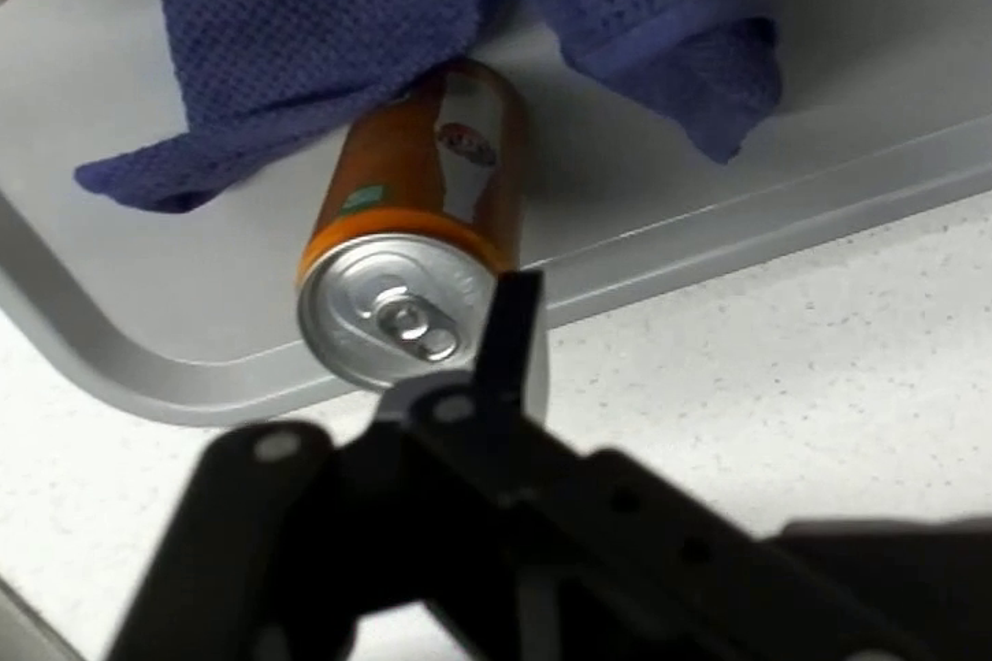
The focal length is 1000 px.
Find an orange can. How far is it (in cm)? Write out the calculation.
Pixel: (415, 242)
Edge pixels: (329, 190), (516, 260)
Apparent span = √((516 − 329)² + (260 − 190)²) = 200 px
Real span ≈ 5.4 cm
Distance = focal length × real span ÷ apparent span = 1000 × 5.4 ÷ 200 = 27.0 cm
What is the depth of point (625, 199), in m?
0.364
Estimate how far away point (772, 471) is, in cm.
44.7
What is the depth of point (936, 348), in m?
0.414
